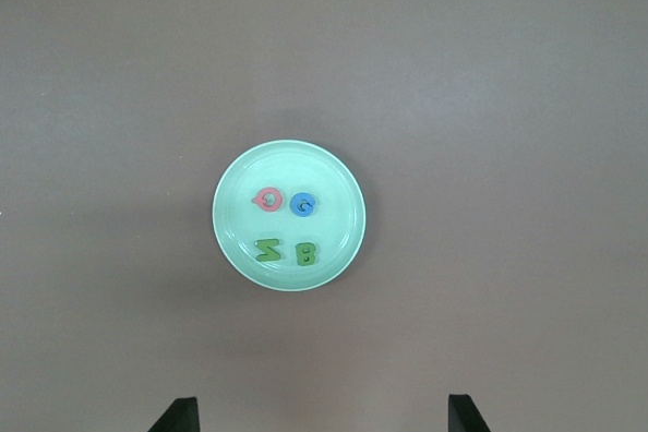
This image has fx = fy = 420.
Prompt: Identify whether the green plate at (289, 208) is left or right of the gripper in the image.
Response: left

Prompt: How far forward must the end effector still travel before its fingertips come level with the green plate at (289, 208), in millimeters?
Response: 413mm

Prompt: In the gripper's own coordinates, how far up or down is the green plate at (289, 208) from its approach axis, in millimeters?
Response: up 67mm

